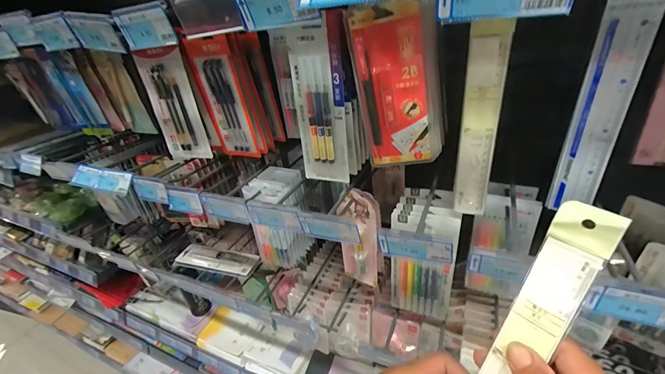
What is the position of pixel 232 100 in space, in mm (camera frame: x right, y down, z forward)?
(-161, -138, 497)

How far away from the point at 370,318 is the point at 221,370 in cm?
61.8

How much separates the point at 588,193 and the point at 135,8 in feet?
1.846

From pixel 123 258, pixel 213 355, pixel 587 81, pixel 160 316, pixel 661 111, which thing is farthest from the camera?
pixel 160 316

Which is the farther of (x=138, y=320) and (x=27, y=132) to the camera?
(x=138, y=320)

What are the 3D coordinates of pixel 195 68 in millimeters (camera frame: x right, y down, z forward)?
(-211, -183, 479)

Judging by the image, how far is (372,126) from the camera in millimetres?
372

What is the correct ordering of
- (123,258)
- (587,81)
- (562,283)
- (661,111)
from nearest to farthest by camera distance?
(562,283) → (587,81) → (661,111) → (123,258)

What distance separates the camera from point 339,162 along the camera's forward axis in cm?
42.0

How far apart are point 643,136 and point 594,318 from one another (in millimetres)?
237

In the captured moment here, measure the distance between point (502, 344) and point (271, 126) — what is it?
1.534 feet

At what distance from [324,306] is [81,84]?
658 millimetres

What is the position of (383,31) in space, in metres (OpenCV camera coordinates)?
(0.052, -0.159, 0.318)

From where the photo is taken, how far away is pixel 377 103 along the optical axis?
354 mm

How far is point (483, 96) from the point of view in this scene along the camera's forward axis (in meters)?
0.334

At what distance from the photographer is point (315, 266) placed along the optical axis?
732 mm

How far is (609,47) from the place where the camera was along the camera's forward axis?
0.944 feet

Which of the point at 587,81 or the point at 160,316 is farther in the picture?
the point at 160,316

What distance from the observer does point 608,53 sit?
29.0 cm

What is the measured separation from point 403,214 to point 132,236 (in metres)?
0.807

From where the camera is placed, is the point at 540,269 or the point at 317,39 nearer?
the point at 540,269

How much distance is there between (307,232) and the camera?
1.418 ft

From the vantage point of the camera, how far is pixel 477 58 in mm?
319
